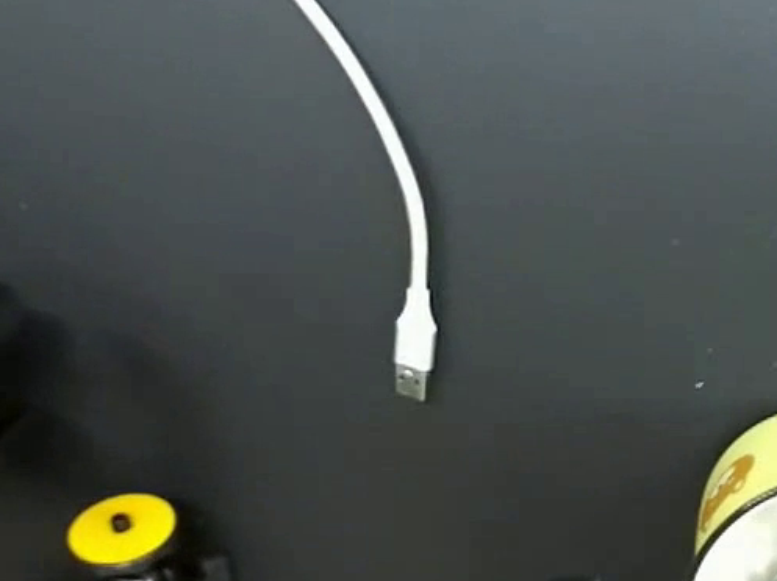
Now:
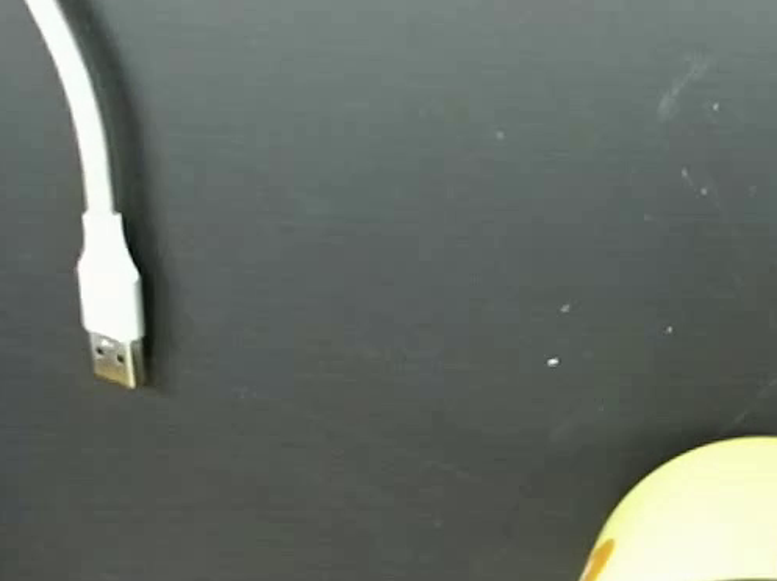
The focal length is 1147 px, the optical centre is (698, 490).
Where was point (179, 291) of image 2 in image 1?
[456, 340]
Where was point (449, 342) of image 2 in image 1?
[632, 374]
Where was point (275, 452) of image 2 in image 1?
[508, 446]
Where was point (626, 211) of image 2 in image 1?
[753, 292]
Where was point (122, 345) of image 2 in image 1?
[419, 373]
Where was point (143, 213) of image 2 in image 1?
[441, 290]
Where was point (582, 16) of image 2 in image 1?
[734, 174]
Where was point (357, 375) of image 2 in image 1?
[569, 395]
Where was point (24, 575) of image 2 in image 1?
[320, 533]
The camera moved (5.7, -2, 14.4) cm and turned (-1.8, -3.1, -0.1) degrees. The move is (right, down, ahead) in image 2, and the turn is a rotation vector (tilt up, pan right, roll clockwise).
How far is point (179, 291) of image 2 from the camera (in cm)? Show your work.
In image 1: (456, 340)
Lens distortion: small
Corrected for the turn = (456, 340) rotated by (1.8, 3.1, 0.1) degrees = (519, 304)
Disparity in x = 519 - 179 = 340 px
Pixels from centre = 519 - 698 = -179 px
Depth = (focal length * move right - pixels from centre * move ahead) / disparity = (1147 * 5.7 - (-179) * 14.4) / 340 = (6537.9 - (-2577.6)) / 340 = 9115.5 / 340 = 26.8 cm
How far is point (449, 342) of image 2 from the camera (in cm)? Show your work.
In image 1: (632, 374)
Lens distortion: small
Corrected for the turn = (632, 374) rotated by (1.8, 3.1, 0.1) degrees = (694, 338)
Disparity in x = 694 - 449 = 245 px
Pixels from centre = 694 - 698 = -4 px
Depth = (focal length * move right - pixels from centre * move ahead) / disparity = (1147 * 5.7 - (-4) * 14.4) / 245 = (6537.9 - (-57.6)) / 245 = 6595.5 / 245 = 26.9 cm
